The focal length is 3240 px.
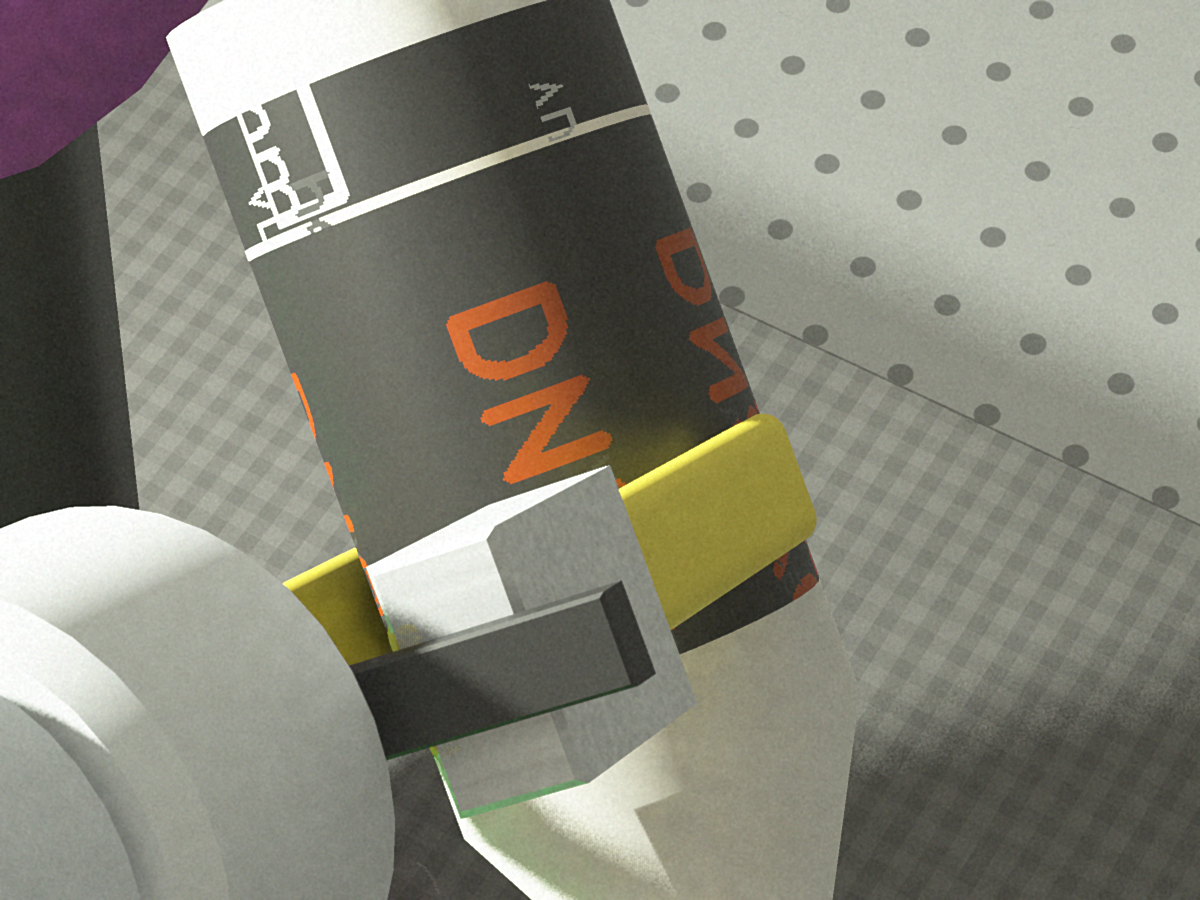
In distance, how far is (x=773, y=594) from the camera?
0.457 meters

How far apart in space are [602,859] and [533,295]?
0.080 metres

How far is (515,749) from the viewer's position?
13.98 inches

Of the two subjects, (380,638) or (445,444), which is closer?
(445,444)

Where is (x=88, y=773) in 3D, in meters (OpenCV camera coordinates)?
(-0.050, 0.032, 0.318)

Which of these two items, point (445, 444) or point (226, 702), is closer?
point (226, 702)

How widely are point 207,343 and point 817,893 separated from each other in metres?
0.529

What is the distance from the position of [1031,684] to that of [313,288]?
18.56 inches

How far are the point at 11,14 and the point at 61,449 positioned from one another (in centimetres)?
13.0

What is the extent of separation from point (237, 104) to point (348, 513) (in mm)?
61

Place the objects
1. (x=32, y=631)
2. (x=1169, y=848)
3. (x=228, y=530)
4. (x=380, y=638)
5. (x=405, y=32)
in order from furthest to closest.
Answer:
(x=228, y=530) → (x=1169, y=848) → (x=380, y=638) → (x=405, y=32) → (x=32, y=631)

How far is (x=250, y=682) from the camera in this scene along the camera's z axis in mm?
334

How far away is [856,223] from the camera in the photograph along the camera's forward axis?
179.7 centimetres

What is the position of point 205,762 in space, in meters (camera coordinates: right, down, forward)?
(-0.039, 0.031, 0.321)

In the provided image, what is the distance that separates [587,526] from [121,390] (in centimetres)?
27.2

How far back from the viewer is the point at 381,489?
455 millimetres

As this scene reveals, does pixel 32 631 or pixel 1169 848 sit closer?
pixel 32 631

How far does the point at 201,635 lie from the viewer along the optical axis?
1.094 feet

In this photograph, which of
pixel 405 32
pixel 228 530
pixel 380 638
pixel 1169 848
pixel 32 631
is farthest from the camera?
pixel 228 530

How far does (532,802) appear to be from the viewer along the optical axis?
454mm

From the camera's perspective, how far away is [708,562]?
423mm

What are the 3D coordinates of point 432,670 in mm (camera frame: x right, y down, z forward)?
(-18, 24, 350)

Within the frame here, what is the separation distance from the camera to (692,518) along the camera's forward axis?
0.422 m
